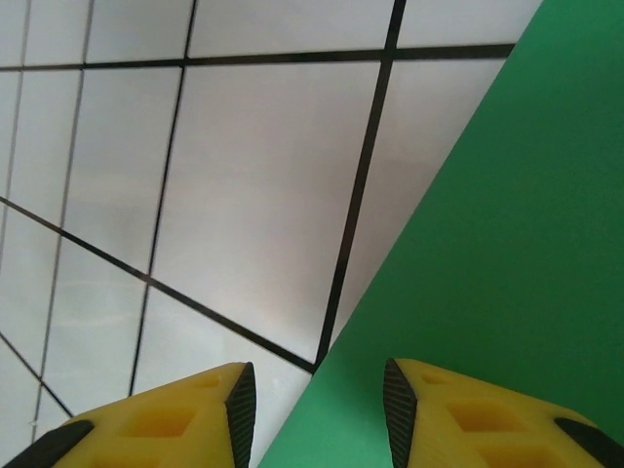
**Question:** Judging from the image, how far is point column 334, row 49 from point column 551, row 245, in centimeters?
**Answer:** Looks like 8.7 cm.

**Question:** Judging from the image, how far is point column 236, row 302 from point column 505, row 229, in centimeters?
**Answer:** Looks like 9.7 cm.

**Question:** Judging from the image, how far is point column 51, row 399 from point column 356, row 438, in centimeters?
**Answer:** Looks like 22.0 cm.

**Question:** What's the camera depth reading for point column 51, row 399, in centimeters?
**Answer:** Close to 24.0 cm.

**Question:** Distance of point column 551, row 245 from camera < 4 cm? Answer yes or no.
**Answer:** No

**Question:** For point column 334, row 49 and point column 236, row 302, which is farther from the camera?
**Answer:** Probably point column 236, row 302.

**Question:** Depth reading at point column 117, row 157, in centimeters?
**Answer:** It's about 20.0 cm away.

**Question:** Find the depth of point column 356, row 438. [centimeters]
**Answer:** Its depth is about 11.6 cm.

